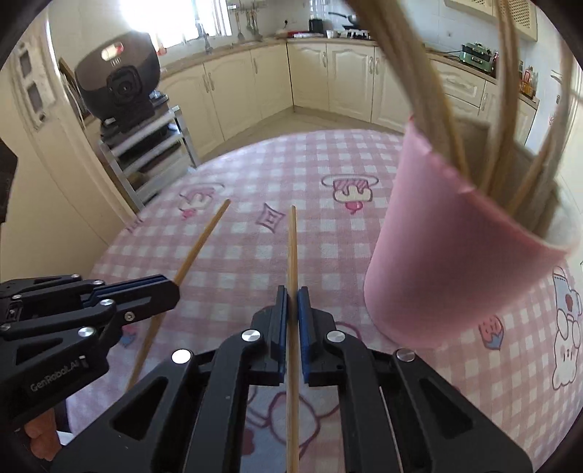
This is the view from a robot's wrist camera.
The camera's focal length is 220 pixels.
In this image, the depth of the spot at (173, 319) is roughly 0.137 m.
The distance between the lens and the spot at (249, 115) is 1.618 m.
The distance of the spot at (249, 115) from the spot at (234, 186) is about 1.706 m.
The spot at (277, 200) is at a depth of 0.198 m.
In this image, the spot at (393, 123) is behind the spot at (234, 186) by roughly 1.250 m.
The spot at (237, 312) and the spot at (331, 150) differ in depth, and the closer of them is the spot at (237, 312).
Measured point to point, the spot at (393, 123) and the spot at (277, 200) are 1.737 m apart.
